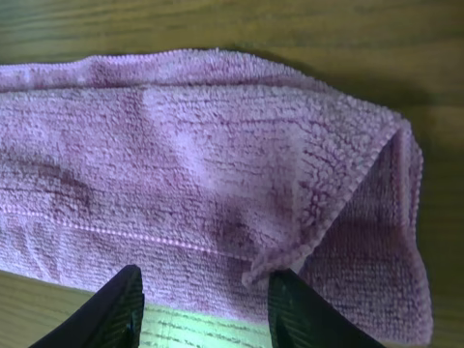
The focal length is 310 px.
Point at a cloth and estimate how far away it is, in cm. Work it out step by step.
Location: (165, 165)
Opposite edges: (156, 302), (202, 52)
Size in pixels = √((202 - 156)² + (302 - 52)²) = 254 px
Real size ≈ 11.1 cm
Distance = focal length × real size / size in pixels = 310 × 11.1 / 254 = 13.5 cm
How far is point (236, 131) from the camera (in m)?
0.114
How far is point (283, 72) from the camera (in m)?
0.128
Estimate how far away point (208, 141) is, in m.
0.119
